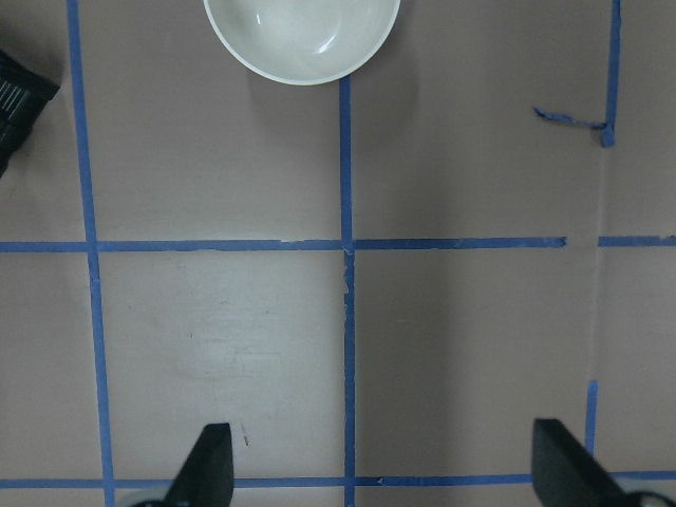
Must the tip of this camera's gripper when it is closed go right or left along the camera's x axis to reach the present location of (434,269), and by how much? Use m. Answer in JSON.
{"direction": "right", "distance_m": 0.077}

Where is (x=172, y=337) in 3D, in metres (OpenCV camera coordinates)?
(-0.162, 0.079, 0.472)

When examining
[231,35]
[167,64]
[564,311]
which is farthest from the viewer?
[564,311]

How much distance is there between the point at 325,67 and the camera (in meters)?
0.409

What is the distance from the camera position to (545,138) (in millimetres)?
451

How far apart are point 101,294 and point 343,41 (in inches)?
12.63

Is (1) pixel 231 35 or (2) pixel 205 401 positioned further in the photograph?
(2) pixel 205 401

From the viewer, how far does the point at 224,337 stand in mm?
472

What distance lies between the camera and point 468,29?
43.7 centimetres

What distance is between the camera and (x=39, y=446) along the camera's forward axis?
48.4cm

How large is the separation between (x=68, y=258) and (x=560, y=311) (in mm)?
470

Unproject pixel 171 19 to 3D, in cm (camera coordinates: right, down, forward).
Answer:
(-15.0, -20.9, 43.3)

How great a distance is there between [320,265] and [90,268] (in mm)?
217

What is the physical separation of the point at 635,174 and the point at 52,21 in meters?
0.547

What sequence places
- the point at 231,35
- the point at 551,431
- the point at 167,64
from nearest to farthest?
the point at 551,431 < the point at 231,35 < the point at 167,64

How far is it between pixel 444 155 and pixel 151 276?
296 millimetres

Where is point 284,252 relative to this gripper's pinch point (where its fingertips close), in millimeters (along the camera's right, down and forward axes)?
(-65, -60, 302)

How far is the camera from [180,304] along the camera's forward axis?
1.533 ft

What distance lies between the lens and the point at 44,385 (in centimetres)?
47.6

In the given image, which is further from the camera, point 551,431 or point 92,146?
point 92,146

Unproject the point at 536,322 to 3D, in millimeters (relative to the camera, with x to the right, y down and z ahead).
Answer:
(188, 65, 473)

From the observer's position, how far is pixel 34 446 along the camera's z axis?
0.484 meters

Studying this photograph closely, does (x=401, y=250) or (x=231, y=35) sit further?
(x=401, y=250)

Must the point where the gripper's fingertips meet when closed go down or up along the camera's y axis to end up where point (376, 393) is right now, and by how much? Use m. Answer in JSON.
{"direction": "down", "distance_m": 0.078}

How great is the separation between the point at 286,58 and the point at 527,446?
1.427 feet

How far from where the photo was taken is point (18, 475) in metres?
0.488

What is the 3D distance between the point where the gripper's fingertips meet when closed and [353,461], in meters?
0.363
